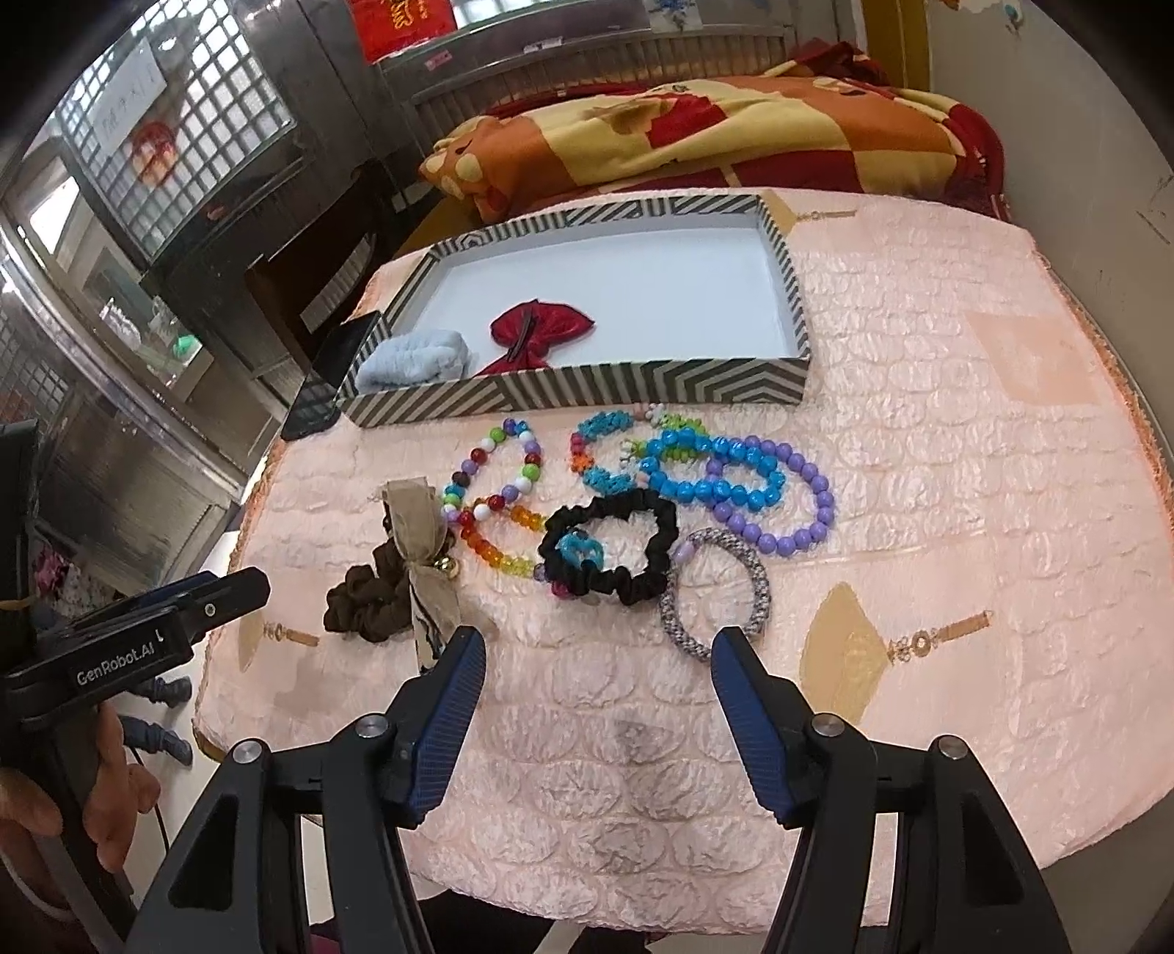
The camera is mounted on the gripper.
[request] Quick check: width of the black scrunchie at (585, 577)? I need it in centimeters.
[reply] 5.9 centimeters
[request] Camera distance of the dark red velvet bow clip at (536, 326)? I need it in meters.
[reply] 0.298 meters
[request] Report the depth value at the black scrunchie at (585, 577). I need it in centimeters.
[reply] 20.2 centimeters
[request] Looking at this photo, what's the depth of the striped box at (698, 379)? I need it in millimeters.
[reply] 231 millimeters
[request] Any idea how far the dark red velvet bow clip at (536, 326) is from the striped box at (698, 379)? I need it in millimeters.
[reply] 133 millimeters
